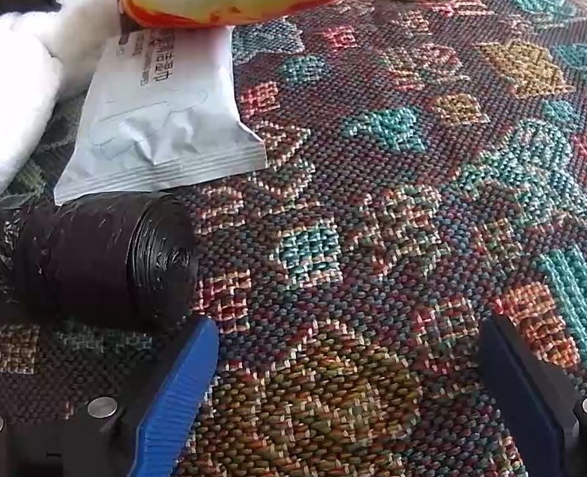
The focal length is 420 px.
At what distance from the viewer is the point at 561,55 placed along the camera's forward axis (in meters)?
0.19

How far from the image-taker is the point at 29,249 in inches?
4.23

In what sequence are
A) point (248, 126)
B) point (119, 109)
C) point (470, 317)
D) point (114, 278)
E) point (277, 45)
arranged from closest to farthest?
1. point (114, 278)
2. point (470, 317)
3. point (119, 109)
4. point (248, 126)
5. point (277, 45)

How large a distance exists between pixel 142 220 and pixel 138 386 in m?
0.04

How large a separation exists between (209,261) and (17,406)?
0.09 metres

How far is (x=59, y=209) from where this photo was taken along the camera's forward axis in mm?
111

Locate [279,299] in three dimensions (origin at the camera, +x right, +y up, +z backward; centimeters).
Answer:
(-0.5, -1.9, -13.0)

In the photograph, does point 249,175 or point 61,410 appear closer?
point 61,410

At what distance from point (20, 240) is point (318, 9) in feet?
0.69

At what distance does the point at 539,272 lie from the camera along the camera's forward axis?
0.400ft

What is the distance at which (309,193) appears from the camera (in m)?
0.15

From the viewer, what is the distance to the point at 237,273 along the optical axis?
13.8 centimetres

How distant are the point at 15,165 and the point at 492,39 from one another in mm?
258

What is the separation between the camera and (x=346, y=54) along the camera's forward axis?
200 mm

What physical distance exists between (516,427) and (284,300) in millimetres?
76

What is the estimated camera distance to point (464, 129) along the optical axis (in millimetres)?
162

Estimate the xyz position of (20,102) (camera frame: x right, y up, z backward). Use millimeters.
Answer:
(-127, 59, -158)

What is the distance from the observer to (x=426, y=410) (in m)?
0.10

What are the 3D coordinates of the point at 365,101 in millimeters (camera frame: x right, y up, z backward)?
(31, 60, -177)

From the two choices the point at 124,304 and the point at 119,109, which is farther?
the point at 119,109

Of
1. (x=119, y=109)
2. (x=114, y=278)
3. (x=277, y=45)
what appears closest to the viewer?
(x=114, y=278)

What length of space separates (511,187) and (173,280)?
0.12 m
